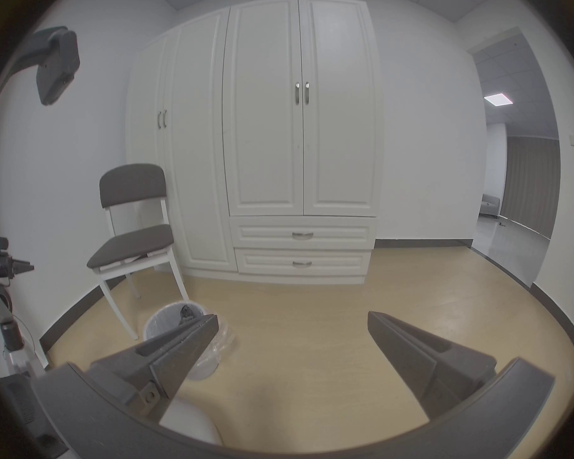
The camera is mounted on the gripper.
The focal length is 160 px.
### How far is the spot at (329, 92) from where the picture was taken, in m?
0.614 meters

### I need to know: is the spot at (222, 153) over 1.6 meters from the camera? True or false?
false

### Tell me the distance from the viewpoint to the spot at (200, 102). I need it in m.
0.667 meters

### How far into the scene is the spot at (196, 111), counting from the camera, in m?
0.685 meters

